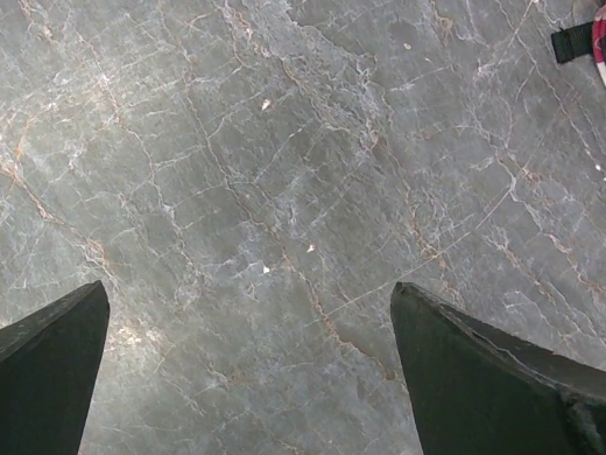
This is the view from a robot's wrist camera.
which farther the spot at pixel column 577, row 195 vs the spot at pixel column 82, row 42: The spot at pixel column 577, row 195
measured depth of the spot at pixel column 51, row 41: 22.8 cm
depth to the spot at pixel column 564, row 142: 26.5 cm
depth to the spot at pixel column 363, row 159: 25.1 cm
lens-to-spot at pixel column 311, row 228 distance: 24.8 cm
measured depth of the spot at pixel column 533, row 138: 26.3 cm
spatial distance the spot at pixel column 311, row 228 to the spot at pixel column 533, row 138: 12.0 cm
